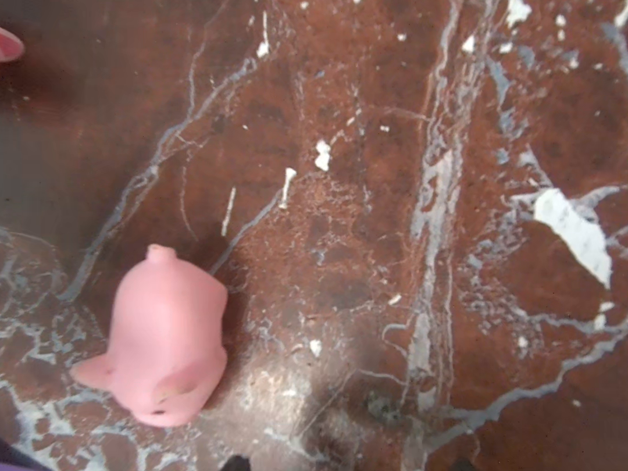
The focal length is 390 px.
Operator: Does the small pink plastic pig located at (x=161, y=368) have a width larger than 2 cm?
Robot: yep
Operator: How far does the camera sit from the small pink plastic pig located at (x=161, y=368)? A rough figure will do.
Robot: The small pink plastic pig located at (x=161, y=368) sits about 4 in away.
